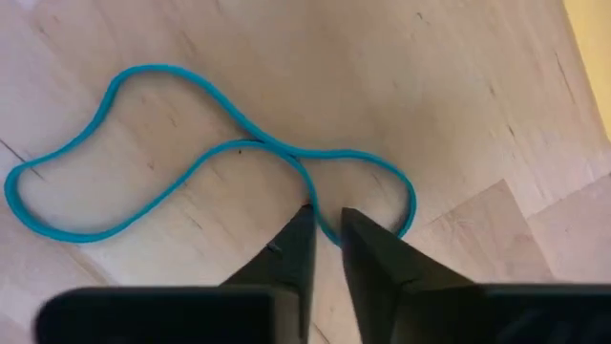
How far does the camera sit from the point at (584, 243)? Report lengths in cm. Roughly 10.2 centimetres.
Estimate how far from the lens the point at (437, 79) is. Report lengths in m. Somewhere near 0.078 metres.
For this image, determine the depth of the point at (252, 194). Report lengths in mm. Depth: 85 millimetres.
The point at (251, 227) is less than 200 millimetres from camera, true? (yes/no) yes
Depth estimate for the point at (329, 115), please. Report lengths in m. Depth: 0.077 metres.
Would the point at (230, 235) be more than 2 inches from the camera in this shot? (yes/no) yes
